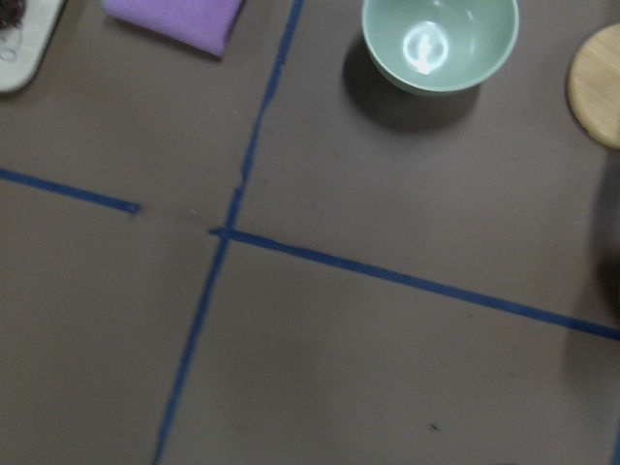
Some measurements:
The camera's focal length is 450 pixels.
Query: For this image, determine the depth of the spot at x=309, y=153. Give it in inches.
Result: 17.1
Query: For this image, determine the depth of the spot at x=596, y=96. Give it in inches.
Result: 16.8
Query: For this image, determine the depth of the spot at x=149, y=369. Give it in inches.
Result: 16.3
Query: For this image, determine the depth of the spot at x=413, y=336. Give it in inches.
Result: 16.3
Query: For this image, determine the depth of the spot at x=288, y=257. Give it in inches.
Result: 16.7
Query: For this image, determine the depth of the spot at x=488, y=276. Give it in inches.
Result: 16.5
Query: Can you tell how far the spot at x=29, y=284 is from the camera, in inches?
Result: 16.7
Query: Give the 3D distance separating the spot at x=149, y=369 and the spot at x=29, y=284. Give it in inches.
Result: 5.6
